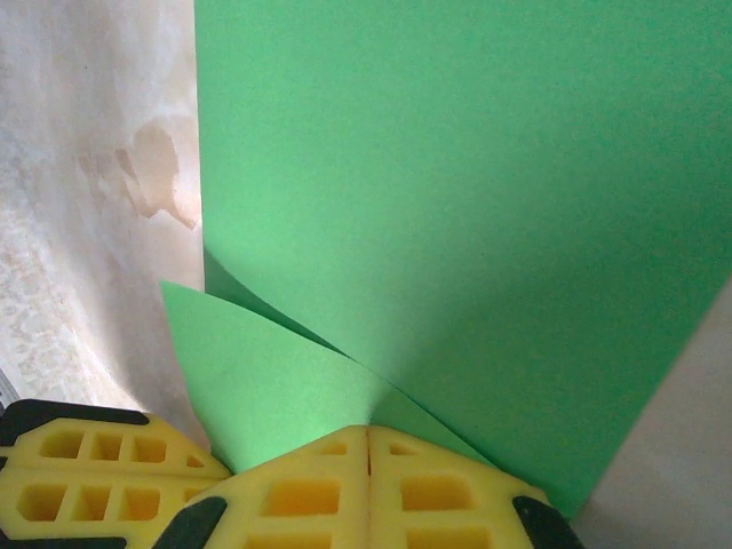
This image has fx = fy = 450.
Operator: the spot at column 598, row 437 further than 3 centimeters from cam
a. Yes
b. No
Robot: a.
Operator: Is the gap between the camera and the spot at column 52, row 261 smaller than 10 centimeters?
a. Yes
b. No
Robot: b.
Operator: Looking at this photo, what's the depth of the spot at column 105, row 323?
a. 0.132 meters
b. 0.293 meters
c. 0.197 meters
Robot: c.
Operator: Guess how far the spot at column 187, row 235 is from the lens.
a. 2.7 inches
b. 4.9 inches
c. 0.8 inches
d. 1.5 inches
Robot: b.
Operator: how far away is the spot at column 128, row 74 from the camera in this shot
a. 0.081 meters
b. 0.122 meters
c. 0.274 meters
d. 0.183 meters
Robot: b.
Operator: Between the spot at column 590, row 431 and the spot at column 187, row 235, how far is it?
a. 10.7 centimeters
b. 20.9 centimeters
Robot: a.
